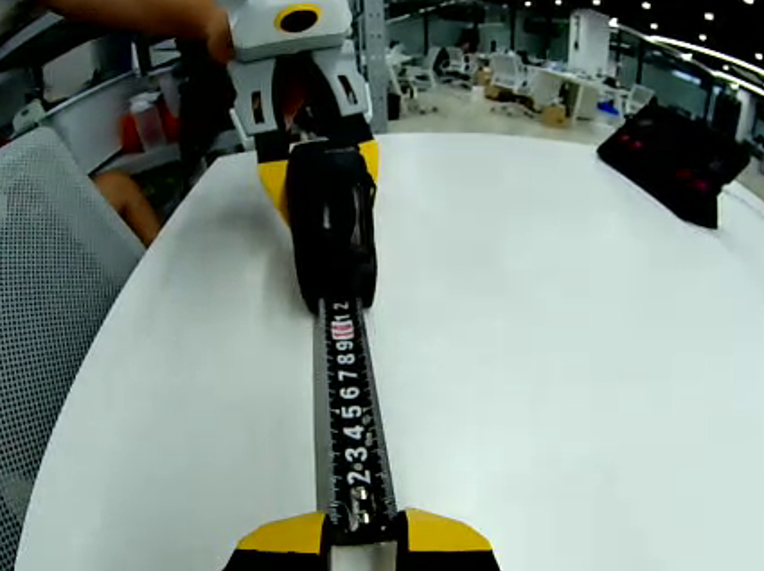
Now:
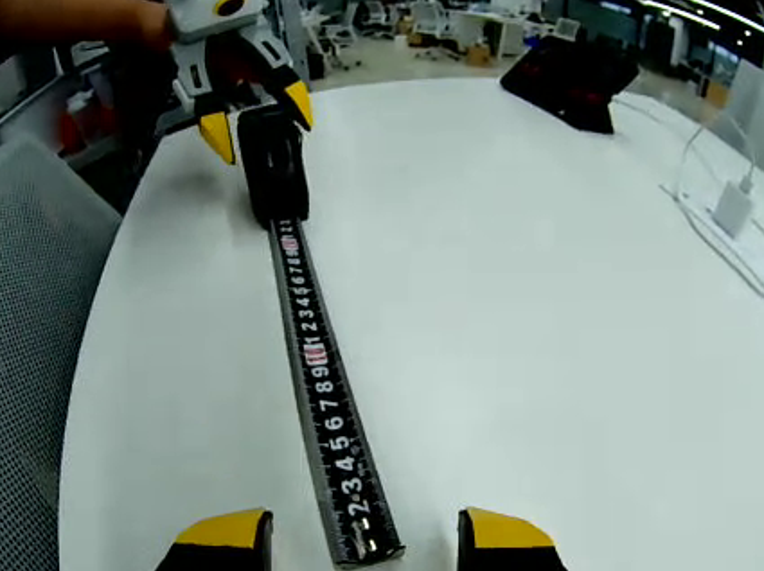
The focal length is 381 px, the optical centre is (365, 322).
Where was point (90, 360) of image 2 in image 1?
[61, 443]
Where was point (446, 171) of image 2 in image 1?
[551, 264]
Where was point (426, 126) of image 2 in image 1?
[523, 196]
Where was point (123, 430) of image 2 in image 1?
[83, 560]
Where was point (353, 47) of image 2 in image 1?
[430, 92]
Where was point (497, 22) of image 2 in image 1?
[574, 83]
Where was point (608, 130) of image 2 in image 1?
[713, 224]
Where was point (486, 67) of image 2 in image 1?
[561, 128]
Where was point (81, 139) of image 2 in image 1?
[140, 142]
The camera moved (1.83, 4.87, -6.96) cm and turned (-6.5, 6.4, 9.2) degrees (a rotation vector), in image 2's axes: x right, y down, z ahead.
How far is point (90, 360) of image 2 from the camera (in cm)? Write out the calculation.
In image 1: (61, 443)
Lens distortion: too large to triangulate
Estimated depth ≈ 20.4 cm
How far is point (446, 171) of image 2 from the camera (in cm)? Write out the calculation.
In image 1: (551, 264)
Lens distortion: too large to triangulate
Estimated depth ≈ 31.0 cm
